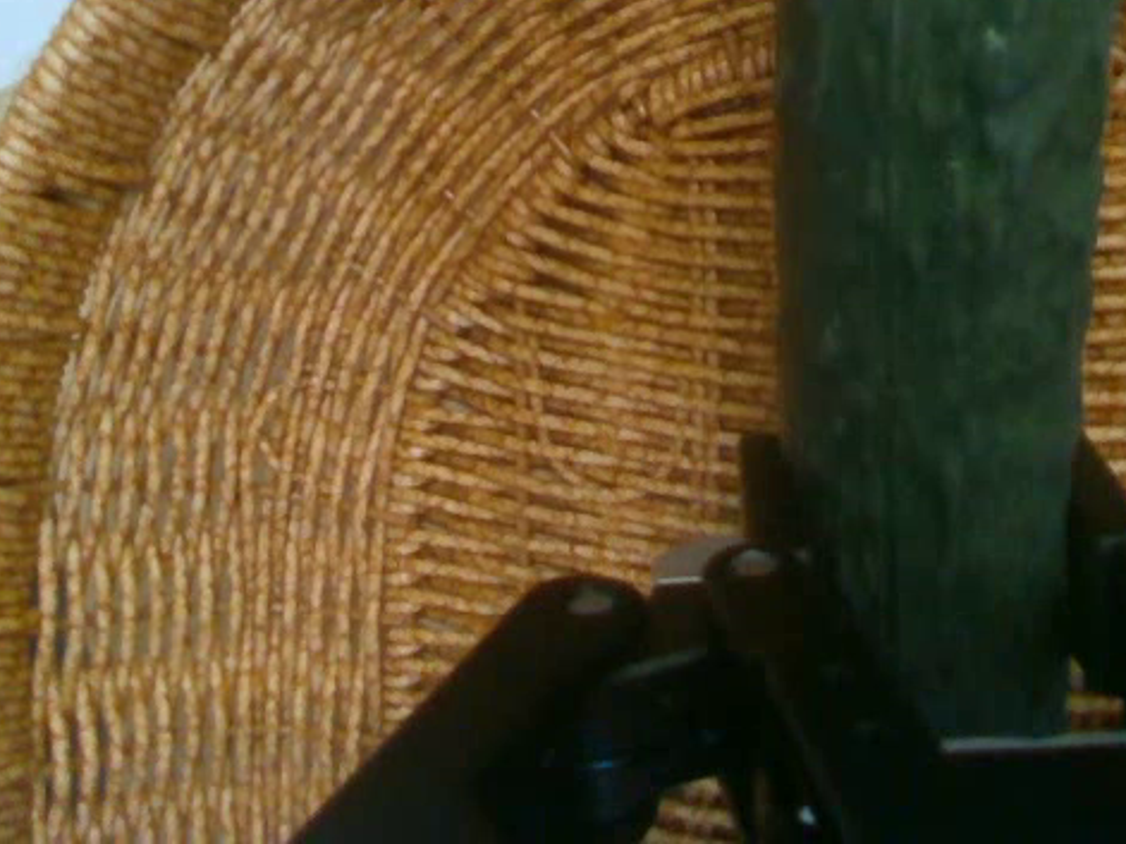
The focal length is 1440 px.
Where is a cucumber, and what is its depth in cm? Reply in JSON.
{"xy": [940, 225], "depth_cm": 14.2}
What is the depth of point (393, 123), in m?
0.25
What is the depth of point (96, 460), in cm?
23.6
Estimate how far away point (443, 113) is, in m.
0.25
